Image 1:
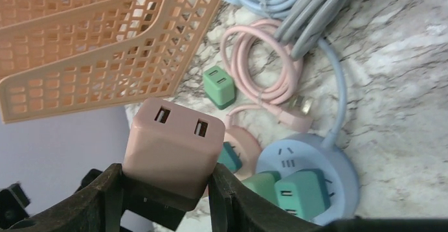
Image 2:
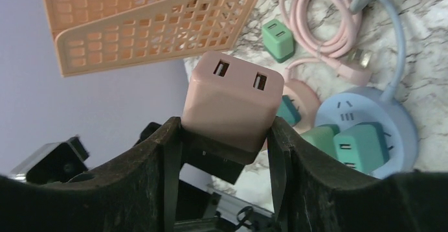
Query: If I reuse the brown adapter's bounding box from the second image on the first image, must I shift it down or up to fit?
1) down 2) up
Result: 1) down
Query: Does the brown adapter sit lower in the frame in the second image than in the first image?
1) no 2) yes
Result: 1) no
